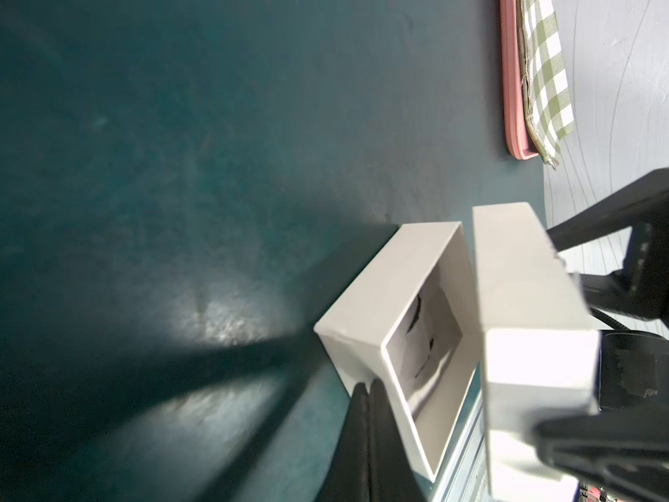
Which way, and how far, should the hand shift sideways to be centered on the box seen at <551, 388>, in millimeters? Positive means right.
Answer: +57
